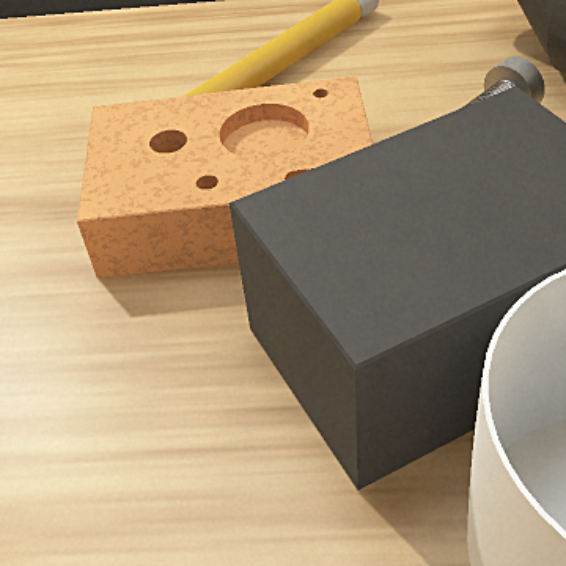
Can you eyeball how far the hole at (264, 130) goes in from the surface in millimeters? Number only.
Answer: 7
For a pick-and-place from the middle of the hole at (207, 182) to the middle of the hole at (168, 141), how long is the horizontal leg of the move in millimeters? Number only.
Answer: 29
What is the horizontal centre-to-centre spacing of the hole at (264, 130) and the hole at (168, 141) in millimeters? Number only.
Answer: 35
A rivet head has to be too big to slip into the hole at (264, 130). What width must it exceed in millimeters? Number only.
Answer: 33
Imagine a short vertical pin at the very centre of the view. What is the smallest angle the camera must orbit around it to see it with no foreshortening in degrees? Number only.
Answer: 47
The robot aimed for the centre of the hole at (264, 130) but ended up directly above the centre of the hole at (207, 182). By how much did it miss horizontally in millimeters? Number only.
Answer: 33
